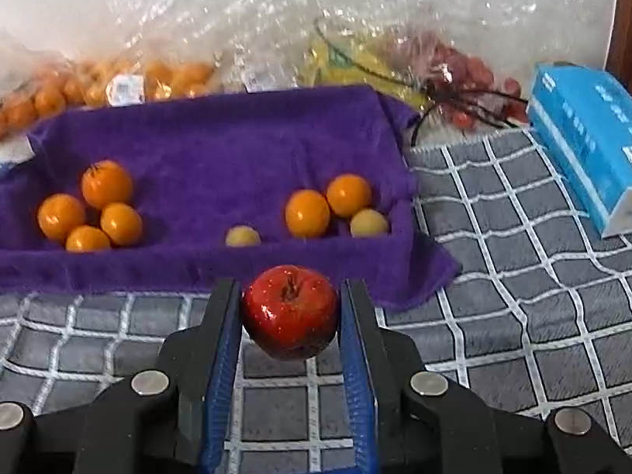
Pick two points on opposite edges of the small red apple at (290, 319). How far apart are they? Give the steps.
Physical size ≈ 2.3 cm
Opposite edges: (290, 265), (290, 359)
Apparent size = 359 - 265 = 94 px
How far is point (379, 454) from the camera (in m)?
0.062
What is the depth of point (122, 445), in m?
0.057
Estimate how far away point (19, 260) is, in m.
0.313
